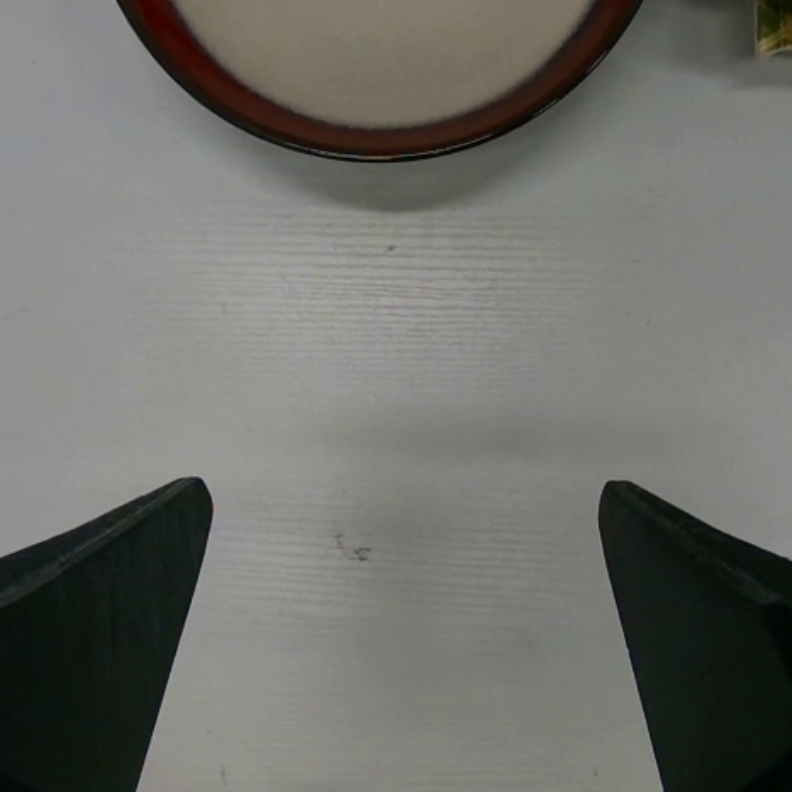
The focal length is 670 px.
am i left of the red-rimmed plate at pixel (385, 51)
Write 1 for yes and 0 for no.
0
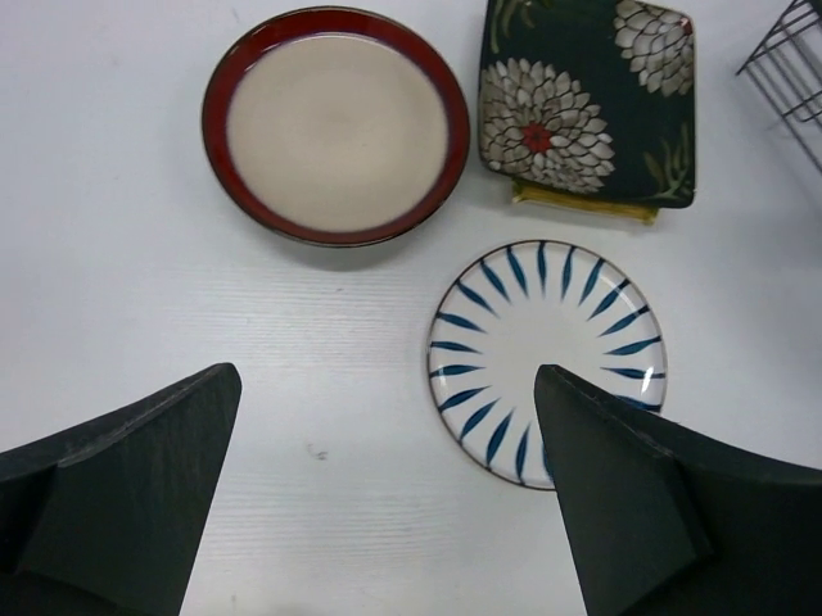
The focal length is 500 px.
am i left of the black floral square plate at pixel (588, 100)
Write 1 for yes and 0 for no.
1
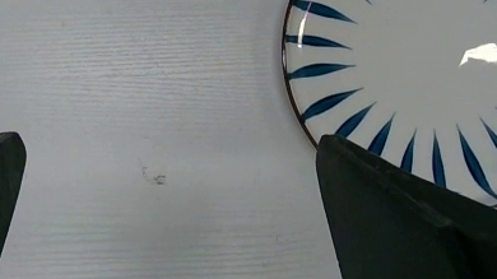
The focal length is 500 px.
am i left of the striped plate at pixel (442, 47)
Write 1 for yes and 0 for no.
1
